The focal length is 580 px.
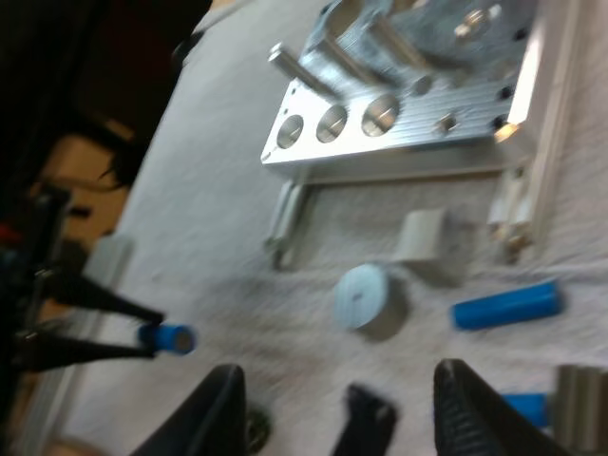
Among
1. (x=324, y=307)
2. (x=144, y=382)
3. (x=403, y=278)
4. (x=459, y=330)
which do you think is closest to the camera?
(x=459, y=330)

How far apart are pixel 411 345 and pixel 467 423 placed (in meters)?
0.31

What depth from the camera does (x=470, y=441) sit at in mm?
92

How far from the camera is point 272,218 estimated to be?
533 mm

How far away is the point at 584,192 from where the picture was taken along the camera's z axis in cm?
35.8

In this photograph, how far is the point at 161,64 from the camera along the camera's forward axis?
188.1 centimetres

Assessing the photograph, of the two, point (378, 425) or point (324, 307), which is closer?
point (378, 425)

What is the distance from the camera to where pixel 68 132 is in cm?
180.5

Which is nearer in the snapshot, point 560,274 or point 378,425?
point 560,274

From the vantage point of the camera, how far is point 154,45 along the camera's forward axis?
183.0cm

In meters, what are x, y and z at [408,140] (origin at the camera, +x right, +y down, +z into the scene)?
(0.067, -0.068, 0.401)

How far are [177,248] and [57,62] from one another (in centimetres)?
128.4

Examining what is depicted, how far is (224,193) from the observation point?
0.66 meters

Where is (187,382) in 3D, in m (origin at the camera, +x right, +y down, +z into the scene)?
(-0.118, 0.139, 0.555)

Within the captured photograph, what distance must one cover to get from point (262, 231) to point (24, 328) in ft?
0.89

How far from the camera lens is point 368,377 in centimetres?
41.0

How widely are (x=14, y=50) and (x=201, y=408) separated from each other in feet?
6.06

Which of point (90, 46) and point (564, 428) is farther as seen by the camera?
point (90, 46)

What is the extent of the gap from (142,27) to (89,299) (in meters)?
1.62

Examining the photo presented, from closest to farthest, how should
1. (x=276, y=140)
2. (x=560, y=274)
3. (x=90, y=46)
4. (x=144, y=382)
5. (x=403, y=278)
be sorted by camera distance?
(x=560, y=274) < (x=403, y=278) < (x=276, y=140) < (x=144, y=382) < (x=90, y=46)

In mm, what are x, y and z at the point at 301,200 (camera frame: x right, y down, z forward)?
(-9, -34, 527)

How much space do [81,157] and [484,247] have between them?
2.21m

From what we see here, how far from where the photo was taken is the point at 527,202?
355 mm
